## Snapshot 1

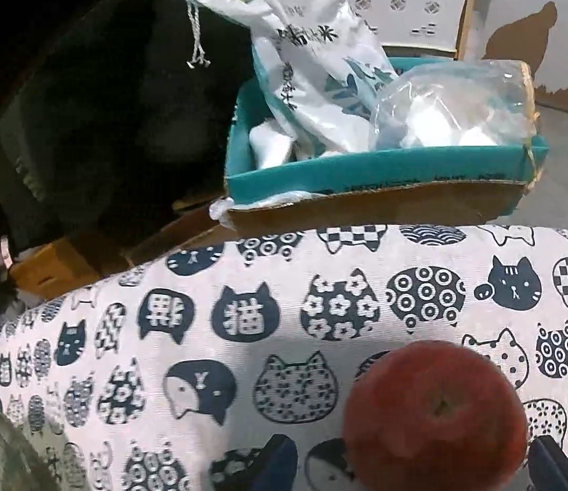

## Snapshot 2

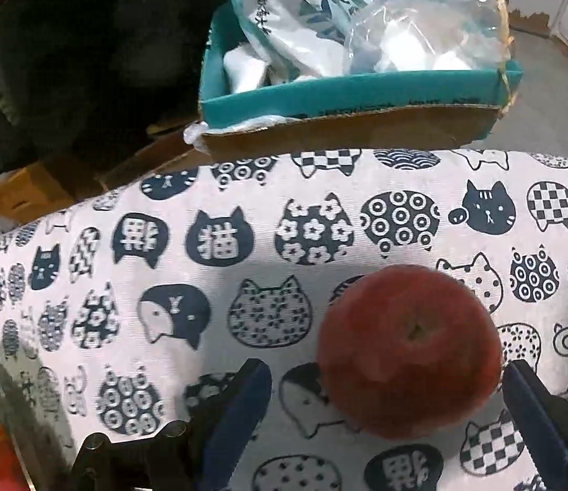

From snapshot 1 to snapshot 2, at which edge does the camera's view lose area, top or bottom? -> top
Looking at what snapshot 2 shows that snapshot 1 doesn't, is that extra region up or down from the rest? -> down
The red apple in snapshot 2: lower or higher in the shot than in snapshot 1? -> higher
